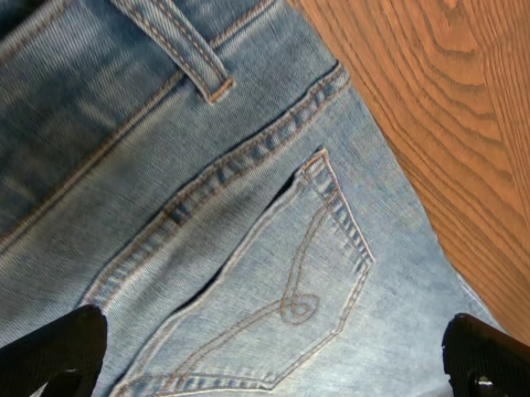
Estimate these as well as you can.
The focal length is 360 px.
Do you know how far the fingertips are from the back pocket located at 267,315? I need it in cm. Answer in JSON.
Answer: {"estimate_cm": 12}
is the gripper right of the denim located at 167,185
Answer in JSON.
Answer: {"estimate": true}
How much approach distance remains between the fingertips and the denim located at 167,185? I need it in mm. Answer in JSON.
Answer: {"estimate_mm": 70}
